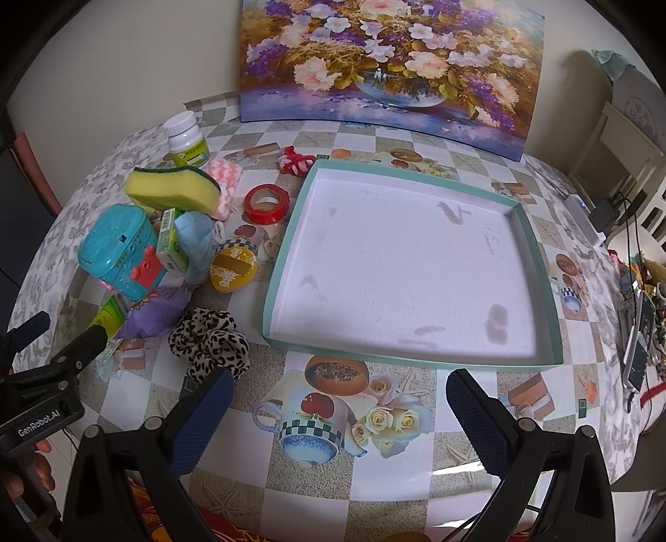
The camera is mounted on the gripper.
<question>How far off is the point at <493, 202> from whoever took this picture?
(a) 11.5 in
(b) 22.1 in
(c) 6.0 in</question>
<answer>a</answer>
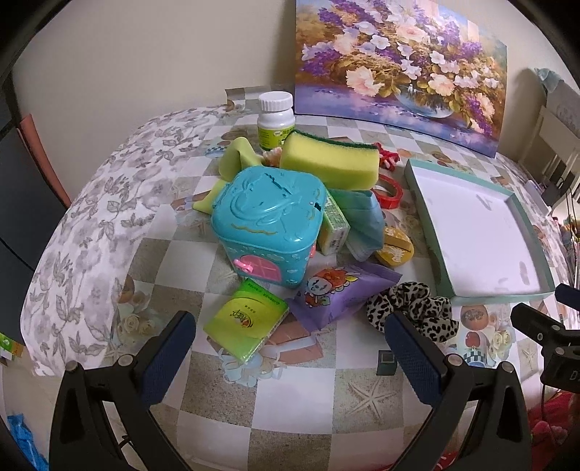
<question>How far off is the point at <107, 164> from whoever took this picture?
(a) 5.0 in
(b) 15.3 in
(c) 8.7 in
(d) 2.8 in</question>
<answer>b</answer>
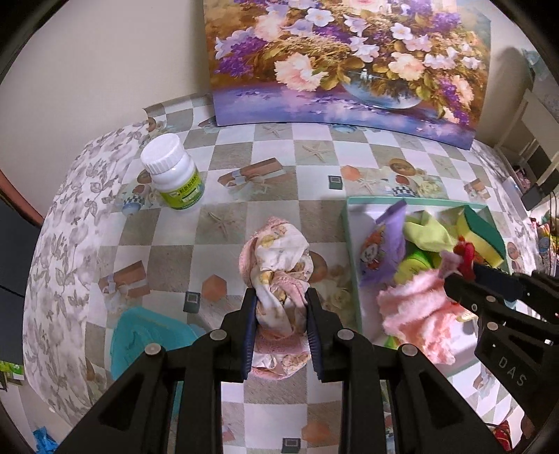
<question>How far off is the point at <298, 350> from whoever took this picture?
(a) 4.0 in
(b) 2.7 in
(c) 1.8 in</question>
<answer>a</answer>
